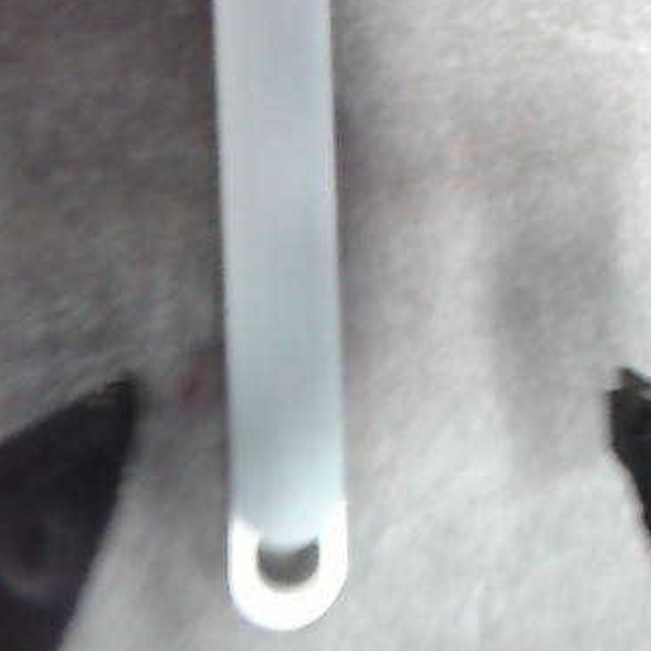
(1) How far do the arm's fingertips sit from the brush handle at x=277, y=216?
Solution: 3.5 cm.
